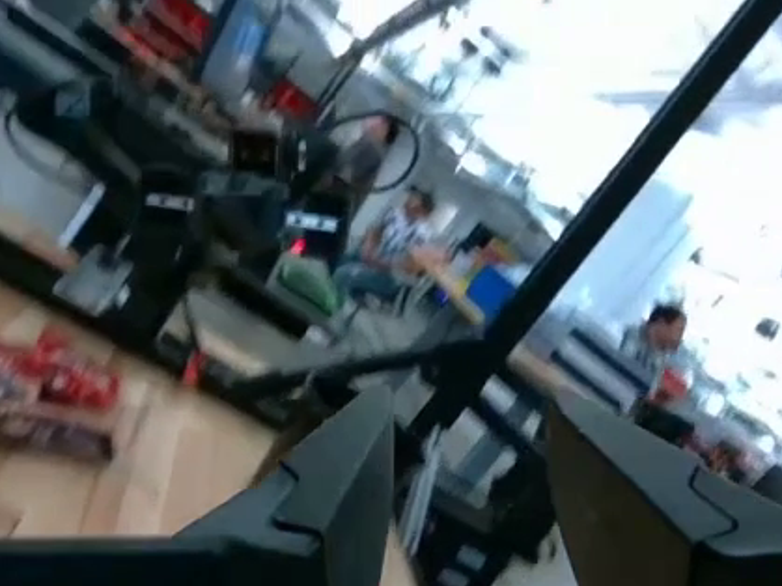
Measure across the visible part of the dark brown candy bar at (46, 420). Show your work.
Real span ≈ 3.3 cm
Edge pixels: (43, 451), (49, 404)
Span in the image = √((49 − 43)² + (451 − 404)²) = 47 px
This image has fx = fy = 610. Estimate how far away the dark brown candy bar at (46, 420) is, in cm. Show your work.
Distance = focal length × real span / span in the image = 610 × 3.3 / 47 = 42.8 cm
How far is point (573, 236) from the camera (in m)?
0.728
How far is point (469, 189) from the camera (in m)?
4.781
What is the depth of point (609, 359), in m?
2.685
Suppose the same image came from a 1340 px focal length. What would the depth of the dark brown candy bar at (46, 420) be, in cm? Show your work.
Distance = focal length × real span / span in the image = 1340 × 3.3 / 47 = 94.1 cm
